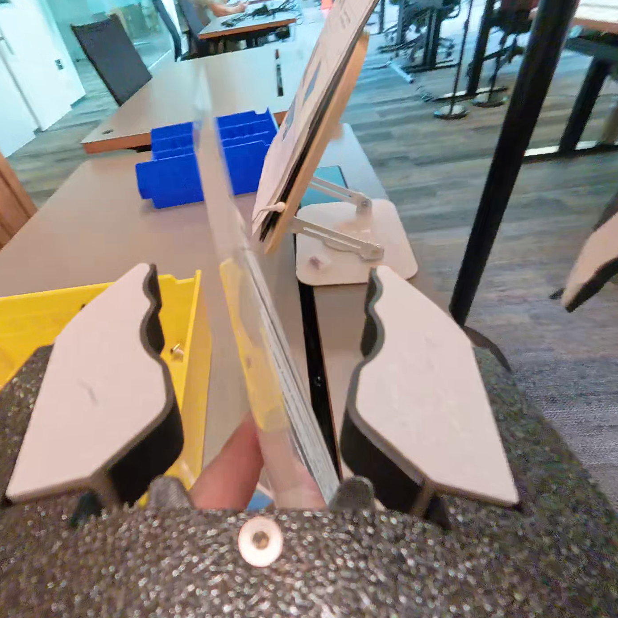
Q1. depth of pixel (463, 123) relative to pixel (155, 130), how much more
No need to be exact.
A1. 199 centimeters, approximately.

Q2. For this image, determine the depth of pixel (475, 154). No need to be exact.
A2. Estimated at 238 centimeters.

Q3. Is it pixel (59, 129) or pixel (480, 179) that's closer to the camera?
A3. Going with pixel (480, 179).

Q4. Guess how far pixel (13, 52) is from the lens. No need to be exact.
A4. 341 centimeters or so.

